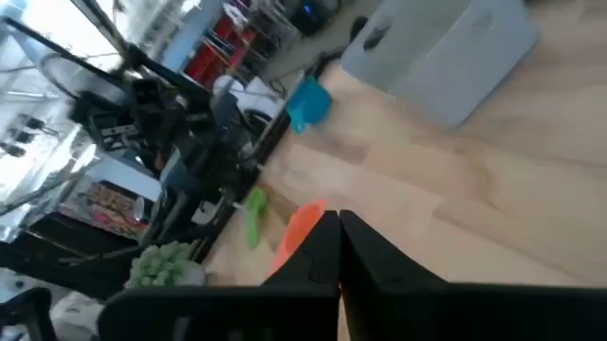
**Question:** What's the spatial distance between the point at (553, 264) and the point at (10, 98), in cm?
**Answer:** I'd say 347.0 cm.

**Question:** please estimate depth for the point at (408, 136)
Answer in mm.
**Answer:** Looks like 346 mm.

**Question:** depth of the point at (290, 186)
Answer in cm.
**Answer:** The camera is 52.7 cm from the point at (290, 186).

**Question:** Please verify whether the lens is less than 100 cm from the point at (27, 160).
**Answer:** No

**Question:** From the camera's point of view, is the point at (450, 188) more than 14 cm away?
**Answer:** Yes

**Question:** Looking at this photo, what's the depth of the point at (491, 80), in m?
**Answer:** Around 0.280 m.

